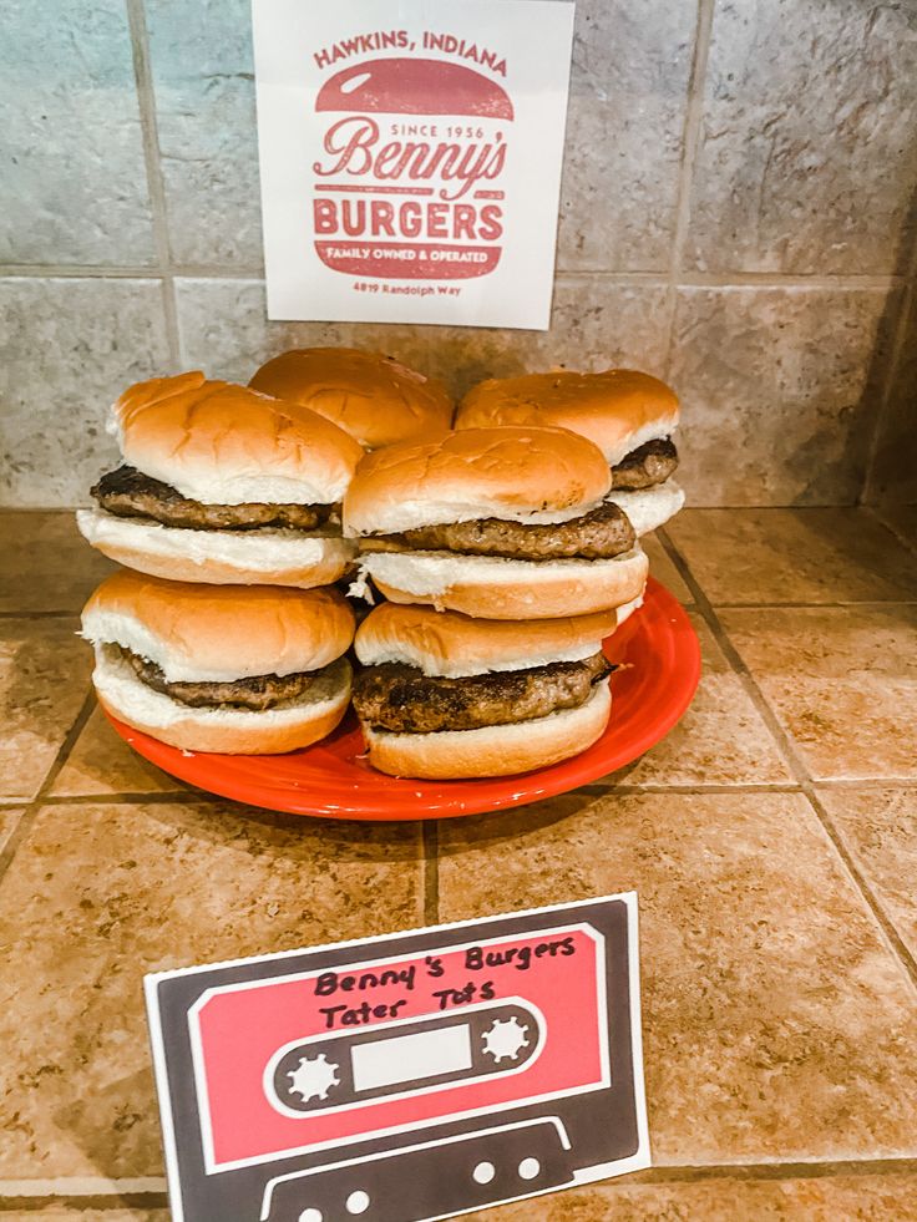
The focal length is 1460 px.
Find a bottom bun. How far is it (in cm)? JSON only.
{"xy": [507, 583], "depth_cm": 52.8}
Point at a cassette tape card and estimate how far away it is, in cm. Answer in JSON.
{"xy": [404, 1069], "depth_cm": 41.8}
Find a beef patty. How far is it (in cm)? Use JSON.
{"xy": [520, 537], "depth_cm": 53.9}
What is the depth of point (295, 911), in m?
0.502
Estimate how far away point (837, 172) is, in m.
0.729
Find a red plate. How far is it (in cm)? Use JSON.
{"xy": [388, 796], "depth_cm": 52.3}
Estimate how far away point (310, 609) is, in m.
0.553
